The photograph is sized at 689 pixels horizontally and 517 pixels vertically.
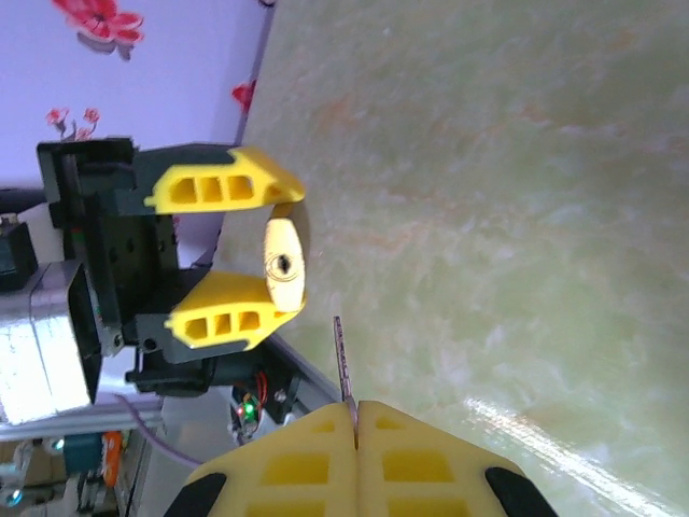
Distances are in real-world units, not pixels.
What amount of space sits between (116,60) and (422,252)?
594mm

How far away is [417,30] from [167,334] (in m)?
0.359

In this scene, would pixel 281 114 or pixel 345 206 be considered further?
pixel 281 114

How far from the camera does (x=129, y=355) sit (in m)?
0.425

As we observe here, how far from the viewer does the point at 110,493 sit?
1130 millimetres

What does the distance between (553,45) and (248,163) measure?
23.9 cm

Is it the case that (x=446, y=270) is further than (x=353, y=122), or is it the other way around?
(x=353, y=122)

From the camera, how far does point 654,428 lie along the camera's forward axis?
0.213 metres

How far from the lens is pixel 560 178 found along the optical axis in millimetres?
270

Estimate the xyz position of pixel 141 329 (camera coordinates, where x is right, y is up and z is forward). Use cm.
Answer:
(-9.3, -3.1, 18.8)

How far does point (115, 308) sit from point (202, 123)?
63.5 cm

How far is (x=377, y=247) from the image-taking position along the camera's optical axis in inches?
15.60

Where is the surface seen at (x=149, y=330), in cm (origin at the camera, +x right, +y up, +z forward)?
(-8.9, -3.2, 18.8)

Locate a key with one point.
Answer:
(342, 355)

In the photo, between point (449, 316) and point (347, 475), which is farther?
point (449, 316)

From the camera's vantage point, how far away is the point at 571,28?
0.279m

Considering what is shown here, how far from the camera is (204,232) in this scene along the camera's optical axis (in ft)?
2.568

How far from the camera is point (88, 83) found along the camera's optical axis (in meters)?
0.630
